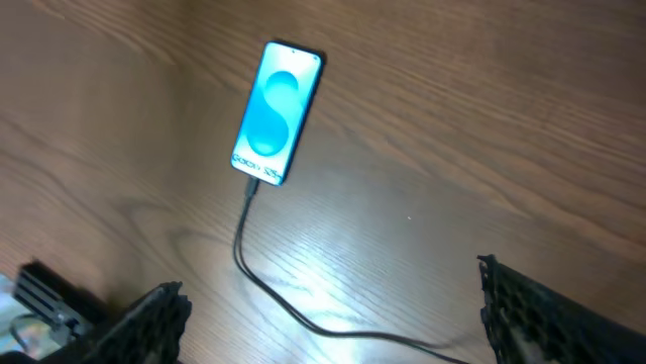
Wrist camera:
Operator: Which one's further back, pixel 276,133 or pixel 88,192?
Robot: Pixel 88,192
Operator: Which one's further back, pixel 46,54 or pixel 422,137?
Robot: Pixel 46,54
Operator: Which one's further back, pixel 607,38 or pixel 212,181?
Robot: Pixel 212,181
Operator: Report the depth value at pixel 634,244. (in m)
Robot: Approx. 0.296 m
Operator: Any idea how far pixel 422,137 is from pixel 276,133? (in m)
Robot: Approx. 0.162 m
